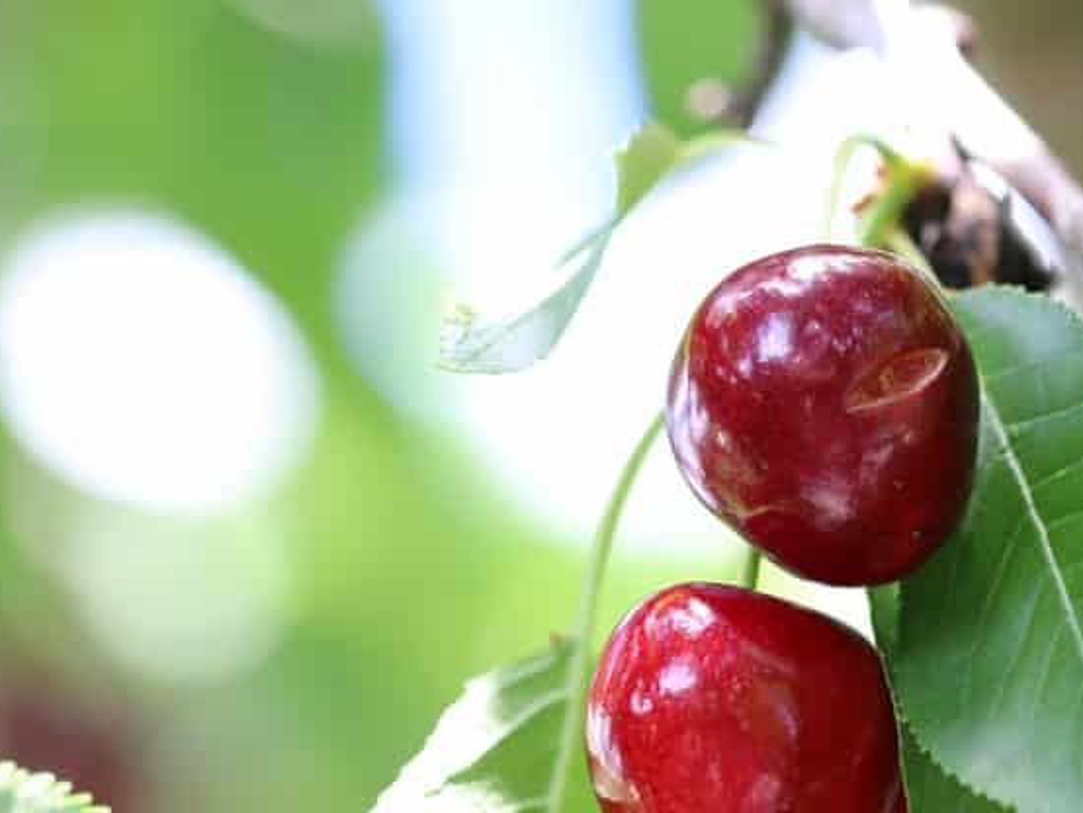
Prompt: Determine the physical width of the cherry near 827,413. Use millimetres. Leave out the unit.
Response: 24

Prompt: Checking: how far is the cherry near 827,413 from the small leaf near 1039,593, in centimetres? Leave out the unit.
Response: 2.2

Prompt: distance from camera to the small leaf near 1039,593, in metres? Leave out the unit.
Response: 0.210

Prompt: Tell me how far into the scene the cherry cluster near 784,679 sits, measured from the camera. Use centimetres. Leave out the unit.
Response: 22.5

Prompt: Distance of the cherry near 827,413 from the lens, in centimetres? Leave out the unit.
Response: 22.0

